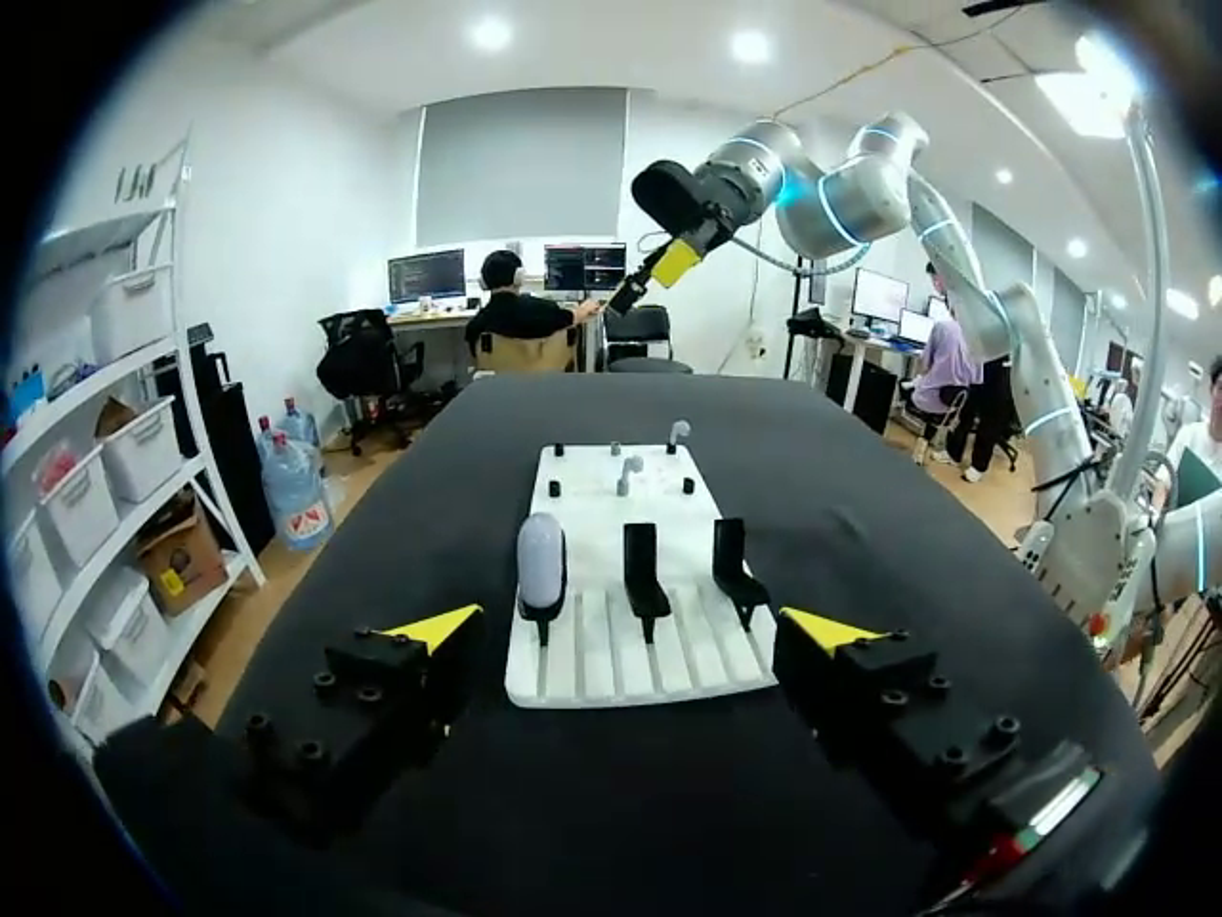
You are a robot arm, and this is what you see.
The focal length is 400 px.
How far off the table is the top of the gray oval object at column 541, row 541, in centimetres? 6.0 cm.
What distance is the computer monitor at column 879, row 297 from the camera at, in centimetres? 236.1 cm.
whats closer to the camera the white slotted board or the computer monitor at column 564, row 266 The white slotted board.
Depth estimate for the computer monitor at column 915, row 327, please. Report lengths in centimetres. 233.0 cm.
